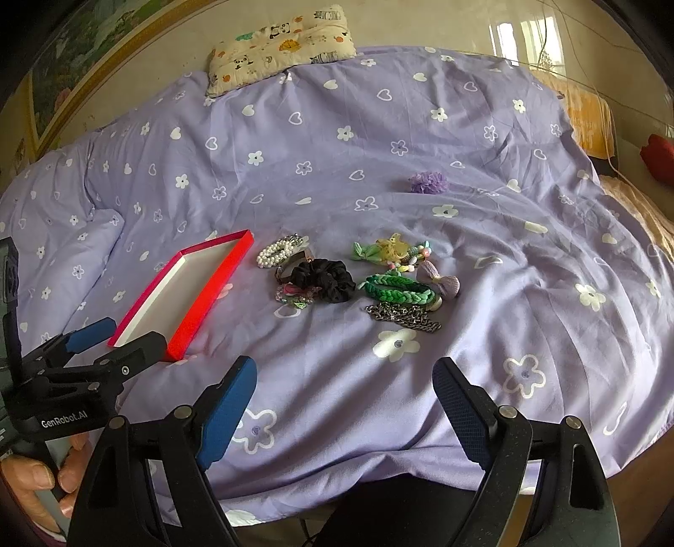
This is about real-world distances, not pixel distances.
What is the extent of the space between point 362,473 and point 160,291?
0.50 m

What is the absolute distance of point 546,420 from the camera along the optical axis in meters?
0.14

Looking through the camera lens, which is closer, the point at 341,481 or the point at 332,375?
the point at 341,481

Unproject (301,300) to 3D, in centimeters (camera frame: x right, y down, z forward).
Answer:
(-4.7, 1.3, 29.9)

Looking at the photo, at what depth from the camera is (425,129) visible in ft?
1.69

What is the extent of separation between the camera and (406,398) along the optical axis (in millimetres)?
174

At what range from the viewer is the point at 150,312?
38.9 centimetres

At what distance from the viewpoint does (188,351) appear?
0.28 meters

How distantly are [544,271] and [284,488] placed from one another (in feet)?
1.13

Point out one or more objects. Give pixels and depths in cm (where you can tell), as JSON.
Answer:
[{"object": "patterned pillow", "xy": [279, 46]}, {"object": "black scrunchie", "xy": [326, 277], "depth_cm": 28.5}, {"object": "purple pompom", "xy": [429, 181], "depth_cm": 43.2}, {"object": "green braided band", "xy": [396, 288]}, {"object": "shallow red box", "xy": [210, 290], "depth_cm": 34.1}, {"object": "metal chain", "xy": [402, 317]}]

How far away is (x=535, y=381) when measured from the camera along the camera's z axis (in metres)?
0.16

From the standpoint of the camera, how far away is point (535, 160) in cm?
45.1

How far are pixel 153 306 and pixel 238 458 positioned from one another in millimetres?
381

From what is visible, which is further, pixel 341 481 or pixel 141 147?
pixel 141 147

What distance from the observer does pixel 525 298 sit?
0.22 meters

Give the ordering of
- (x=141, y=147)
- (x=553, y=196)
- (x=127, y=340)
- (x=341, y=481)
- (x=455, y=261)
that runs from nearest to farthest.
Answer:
(x=341, y=481) → (x=455, y=261) → (x=127, y=340) → (x=553, y=196) → (x=141, y=147)

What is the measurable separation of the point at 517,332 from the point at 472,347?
5.4 cm

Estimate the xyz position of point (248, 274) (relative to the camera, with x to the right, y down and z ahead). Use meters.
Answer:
(-0.147, -0.023, 0.387)
